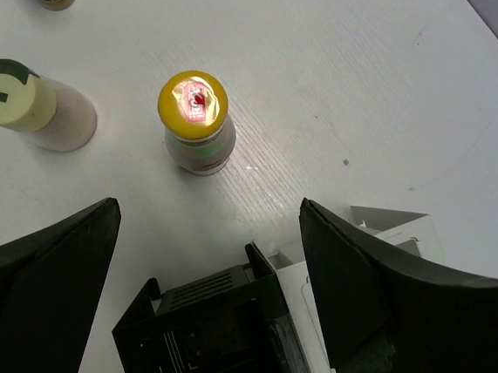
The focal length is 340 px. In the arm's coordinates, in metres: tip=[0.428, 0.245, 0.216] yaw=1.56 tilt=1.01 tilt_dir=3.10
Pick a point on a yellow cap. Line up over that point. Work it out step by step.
Yellow cap: at (10, 96)
Where the gripper would land: (207, 208)
Offset right in the image ≈ -0.140 m
Offset up in the image ≈ 0.076 m
Image right, in the arm's axes = (cos(yaw), sin(yaw)) = (cos(1.56), sin(1.56)) = (0.011, 1.000)
Image up, in the arm's axes = (-sin(yaw), cos(yaw)) = (-1.000, 0.011)
Move = offset right × image right + offset up × image up = -0.140 × (0.011, 1.000) + 0.076 × (-1.000, 0.011) = (-0.078, -0.139) m
Goal = tip + move = (0.428, 0.245) + (-0.078, -0.139) = (0.350, 0.106) m
Length of the move = √((-0.078)² + (-0.139)²) = 0.159 m
Lined up already (within 0.02 m)? 0.159 ≥ 0.02, so no
